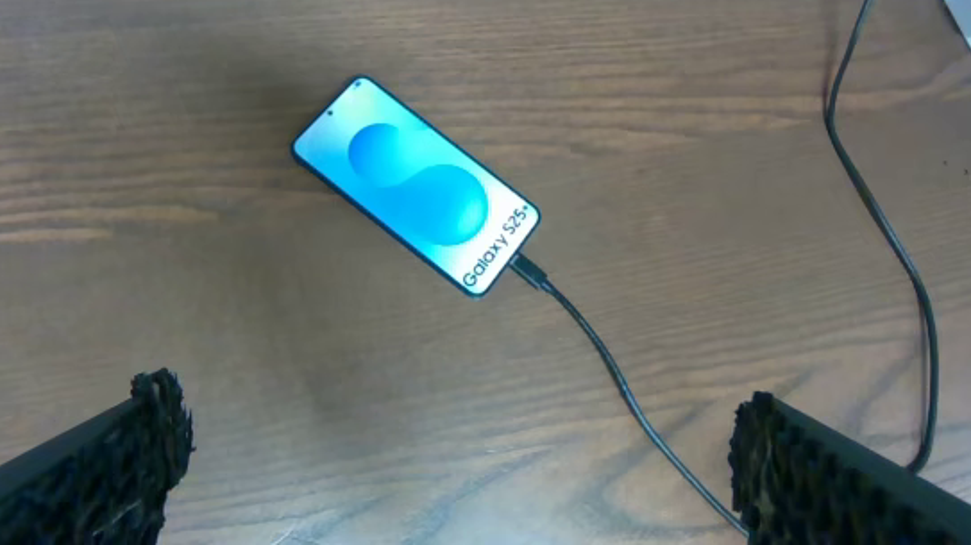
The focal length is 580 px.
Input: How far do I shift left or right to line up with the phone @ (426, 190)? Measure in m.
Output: Left by 0.022 meters.
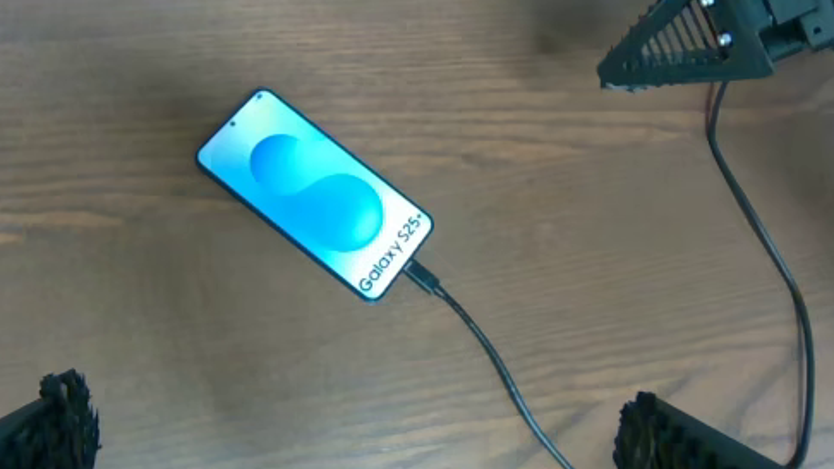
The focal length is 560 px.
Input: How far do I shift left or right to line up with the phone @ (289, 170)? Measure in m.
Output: Left by 0.046 meters.
